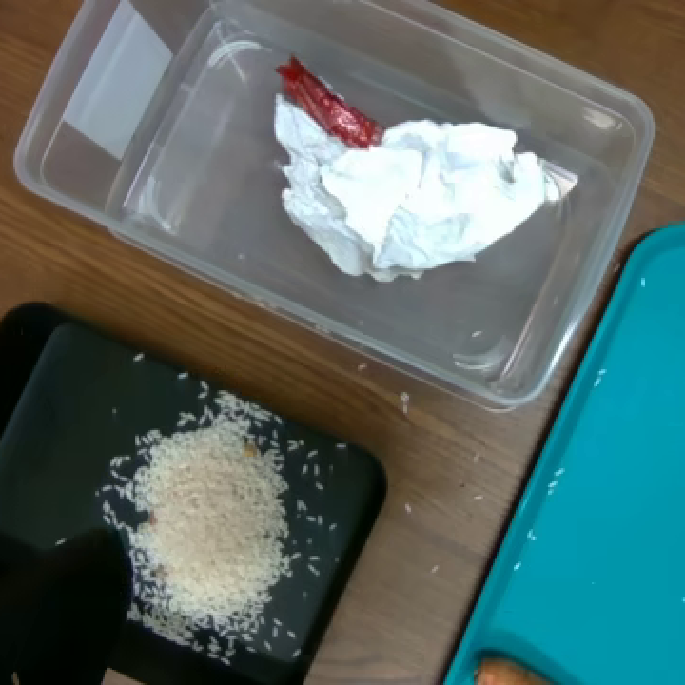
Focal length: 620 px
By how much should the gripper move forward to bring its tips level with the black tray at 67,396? Approx. 29.2 cm.
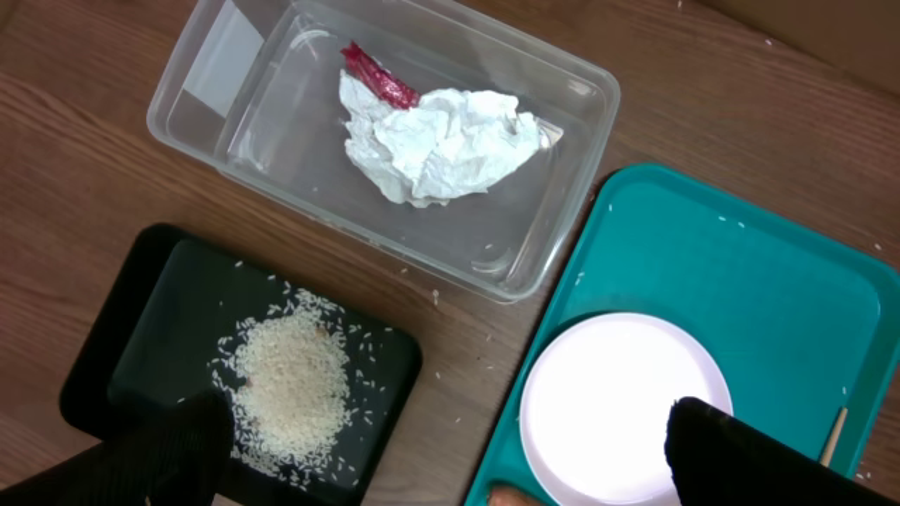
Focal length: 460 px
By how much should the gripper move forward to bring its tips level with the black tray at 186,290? Approx. 29.4 cm.
